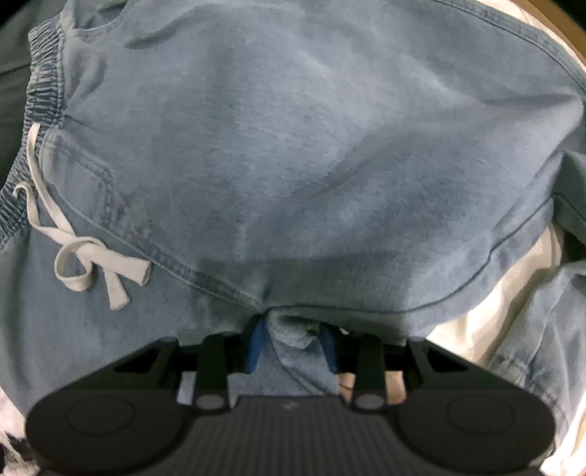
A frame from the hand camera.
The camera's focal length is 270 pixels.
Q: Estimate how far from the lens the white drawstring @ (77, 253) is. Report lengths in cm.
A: 13.4 centimetres
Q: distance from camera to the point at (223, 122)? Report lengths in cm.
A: 12.3 centimetres
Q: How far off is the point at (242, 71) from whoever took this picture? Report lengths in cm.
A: 11.7 centimetres
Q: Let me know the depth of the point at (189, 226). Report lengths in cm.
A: 13.0 centimetres
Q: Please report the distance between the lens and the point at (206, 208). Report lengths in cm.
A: 12.8 centimetres
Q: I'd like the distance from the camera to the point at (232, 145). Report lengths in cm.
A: 12.4 centimetres
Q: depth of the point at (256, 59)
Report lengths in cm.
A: 11.5 centimetres
